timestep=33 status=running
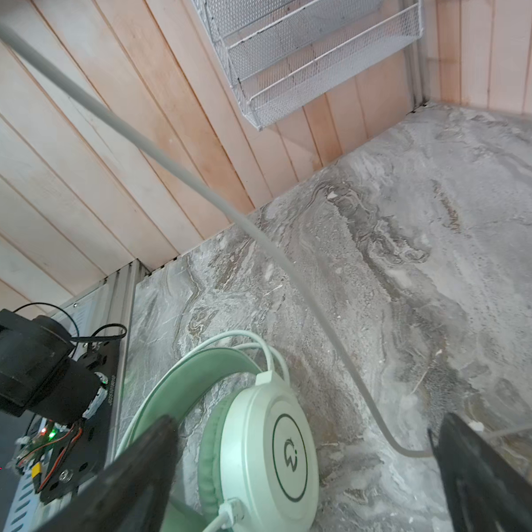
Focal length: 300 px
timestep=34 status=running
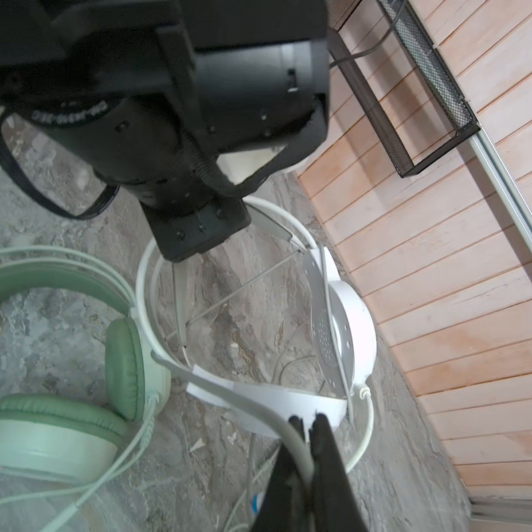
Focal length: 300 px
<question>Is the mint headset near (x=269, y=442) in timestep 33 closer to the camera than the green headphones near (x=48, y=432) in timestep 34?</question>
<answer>Yes.</answer>
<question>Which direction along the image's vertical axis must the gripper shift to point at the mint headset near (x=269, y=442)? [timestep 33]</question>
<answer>down</answer>
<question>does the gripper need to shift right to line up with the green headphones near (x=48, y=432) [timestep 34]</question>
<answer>No.</answer>
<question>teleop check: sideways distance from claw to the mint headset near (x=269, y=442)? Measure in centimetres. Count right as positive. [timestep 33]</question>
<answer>-2.1</answer>
